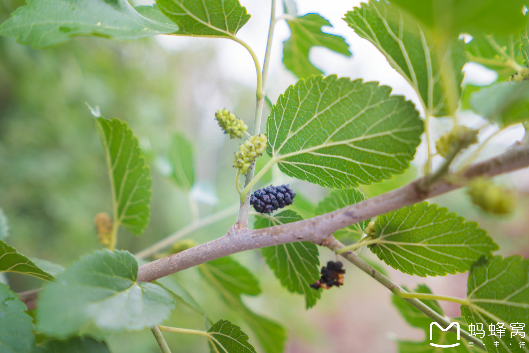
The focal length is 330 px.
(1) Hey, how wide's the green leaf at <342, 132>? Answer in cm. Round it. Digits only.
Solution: 5
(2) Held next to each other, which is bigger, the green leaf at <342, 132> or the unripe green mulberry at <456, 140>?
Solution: green leaf
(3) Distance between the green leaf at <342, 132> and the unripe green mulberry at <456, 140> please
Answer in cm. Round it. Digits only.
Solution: 5
